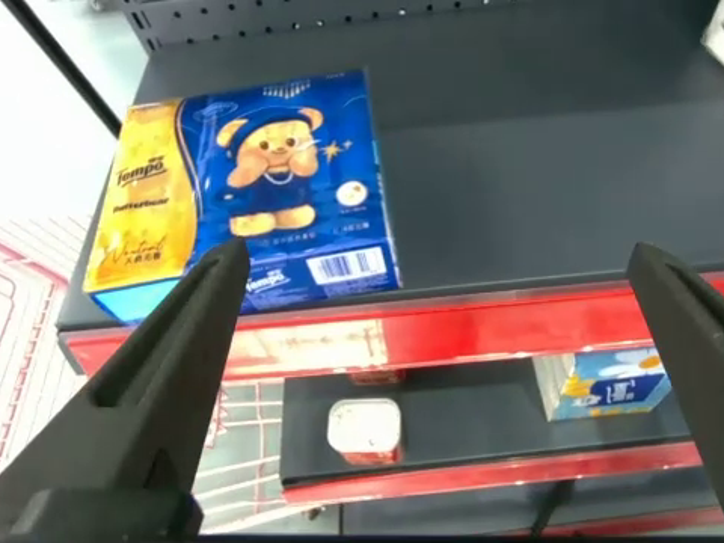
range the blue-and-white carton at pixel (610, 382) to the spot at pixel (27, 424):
81 centimetres
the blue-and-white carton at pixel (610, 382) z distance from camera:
54 centimetres
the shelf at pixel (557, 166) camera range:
32 centimetres
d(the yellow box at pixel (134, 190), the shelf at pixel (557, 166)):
26 centimetres
